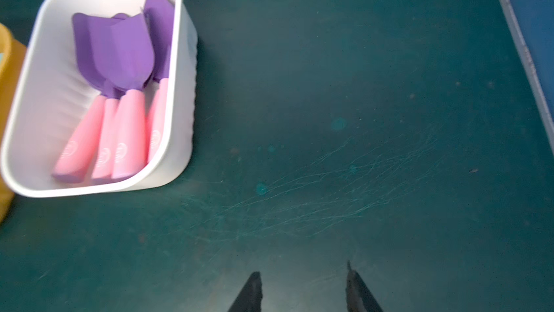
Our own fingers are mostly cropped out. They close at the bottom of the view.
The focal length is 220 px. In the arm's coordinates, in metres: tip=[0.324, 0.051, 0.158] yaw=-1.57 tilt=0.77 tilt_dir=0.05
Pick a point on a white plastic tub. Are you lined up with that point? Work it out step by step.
White plastic tub: at (185, 78)
Spot straight below the gripper: (306, 259)
Offset right in the picture ≈ -0.139 m
Offset up in the picture ≈ 0.182 m
Picture right, in the arm's axes = (cos(yaw), sin(yaw)) = (cos(-1.57), sin(-1.57)) = (0.001, -1.000)
Picture up, in the arm's axes = (-sin(yaw), cos(yaw)) = (1.000, 0.001)
Move = offset right × picture right + offset up × picture up = -0.139 × (0.001, -1.000) + 0.182 × (1.000, 0.001) = (0.182, 0.139) m
Goal = tip + move = (0.324, 0.051) + (0.182, 0.139) = (0.506, 0.190) m
Length of the move = √(0.182² + 0.139²) = 0.229 m
Lined up (within 0.02 m)? 0.229 ≥ 0.02, so no
